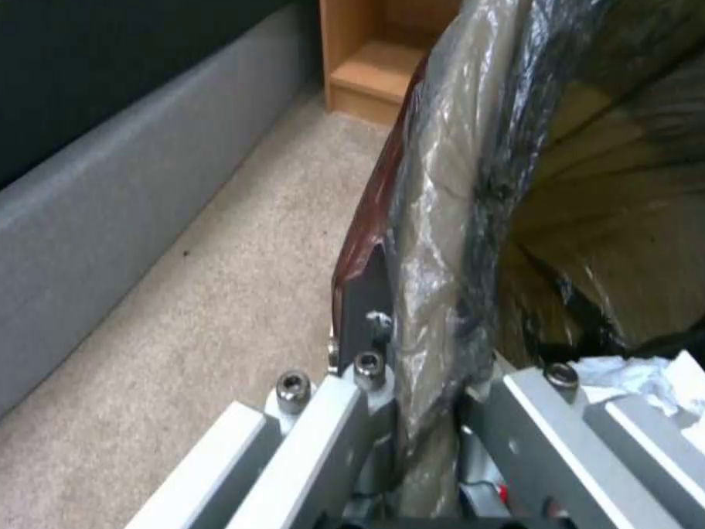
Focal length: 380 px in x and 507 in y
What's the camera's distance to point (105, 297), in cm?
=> Roughly 52.9 centimeters from the viewpoint.
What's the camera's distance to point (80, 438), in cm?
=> Roughly 44.8 centimeters from the viewpoint.
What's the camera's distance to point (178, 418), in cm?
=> Roughly 46.0 centimeters from the viewpoint.
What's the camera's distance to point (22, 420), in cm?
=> Roughly 46.3 centimeters from the viewpoint.
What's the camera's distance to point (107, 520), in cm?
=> Roughly 39.9 centimeters from the viewpoint.
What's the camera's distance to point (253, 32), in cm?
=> Roughly 66.4 centimeters from the viewpoint.
